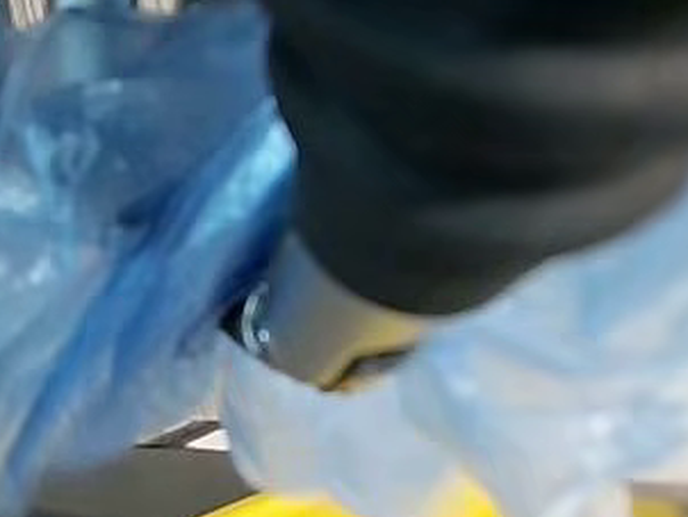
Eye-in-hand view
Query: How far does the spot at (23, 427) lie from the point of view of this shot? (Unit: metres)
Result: 0.108 metres.
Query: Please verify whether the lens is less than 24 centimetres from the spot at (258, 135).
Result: Yep.
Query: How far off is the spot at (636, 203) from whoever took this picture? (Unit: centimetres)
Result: 6.8 centimetres.
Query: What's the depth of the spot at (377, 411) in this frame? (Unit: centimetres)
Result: 21.9 centimetres.
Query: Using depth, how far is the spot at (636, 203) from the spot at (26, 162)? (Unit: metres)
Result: 0.078 metres.
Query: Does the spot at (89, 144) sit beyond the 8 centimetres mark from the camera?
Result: Yep.
